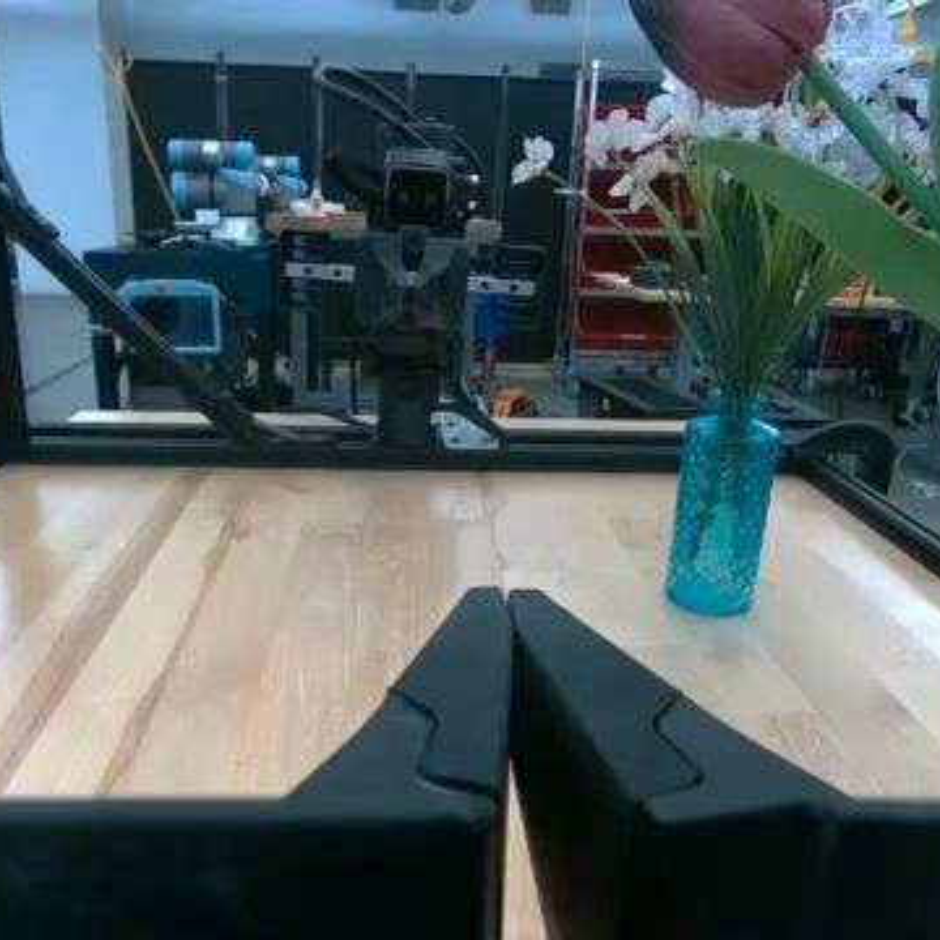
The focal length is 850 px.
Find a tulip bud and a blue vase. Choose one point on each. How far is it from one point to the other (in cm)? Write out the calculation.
Tulip bud: pixel (735, 43), depth ≈ 20.3 cm
Blue vase: pixel (729, 458), depth ≈ 49.0 cm
Difference in the image plane ≈ 13.8 cm
Depth difference = 49.0 − 20.3 = 28.7 cm
Straight-line distance = √(difference in the image plane² + depth difference²) = √(13.8² + 28.7²) = 31.8 cm
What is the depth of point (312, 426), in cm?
80.1
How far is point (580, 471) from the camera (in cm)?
76.6
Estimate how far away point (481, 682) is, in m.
0.077
